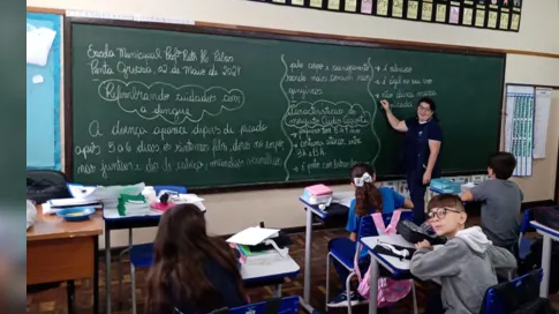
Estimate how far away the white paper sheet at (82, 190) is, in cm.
272.5
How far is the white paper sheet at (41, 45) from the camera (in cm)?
322.1
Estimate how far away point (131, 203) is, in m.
2.68
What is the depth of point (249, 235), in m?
2.34
